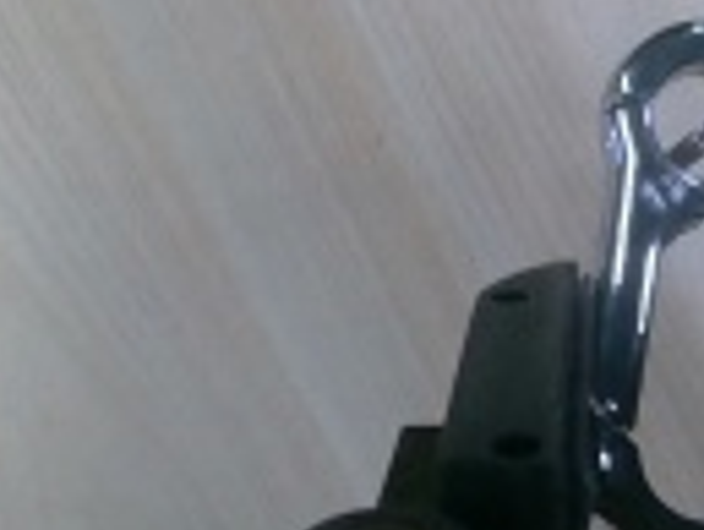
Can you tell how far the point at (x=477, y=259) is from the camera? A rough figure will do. It's about 17 centimetres away.
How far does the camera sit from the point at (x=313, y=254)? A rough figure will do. I'd say 18 centimetres.
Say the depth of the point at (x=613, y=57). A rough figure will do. The camera is 17 centimetres from the point at (x=613, y=57).
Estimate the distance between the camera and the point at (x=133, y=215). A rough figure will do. I'd say 19 centimetres.
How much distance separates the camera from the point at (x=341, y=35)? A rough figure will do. About 18 centimetres.
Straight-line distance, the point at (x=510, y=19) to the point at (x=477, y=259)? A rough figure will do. Straight line: 3 centimetres.
